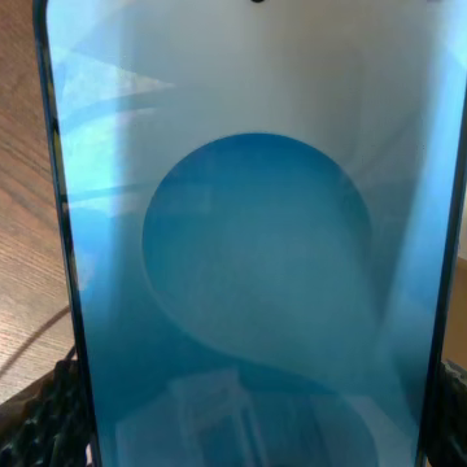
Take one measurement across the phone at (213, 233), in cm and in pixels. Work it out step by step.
Physical size: about 7.5 cm
Edges: (61, 233), (455, 233)
Size in pixels = 455 - 61 = 394 px
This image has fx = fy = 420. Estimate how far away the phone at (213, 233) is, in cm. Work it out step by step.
Depth = focal length * physical size / size in pixels = 420 * 7.5 / 394 = 8.0 cm
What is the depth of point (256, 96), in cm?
7.3
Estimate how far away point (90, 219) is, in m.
0.08
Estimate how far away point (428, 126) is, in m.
0.07
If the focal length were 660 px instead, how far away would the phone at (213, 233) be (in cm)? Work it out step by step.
Depth = focal length * physical size / size in pixels = 660 * 7.5 / 394 = 12.6 cm
